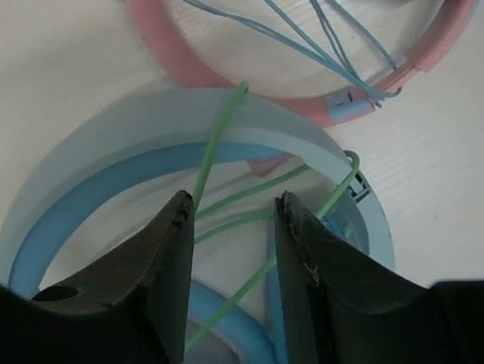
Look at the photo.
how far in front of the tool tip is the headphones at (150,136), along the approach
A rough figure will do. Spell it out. four centimetres
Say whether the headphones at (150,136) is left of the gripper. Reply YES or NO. YES
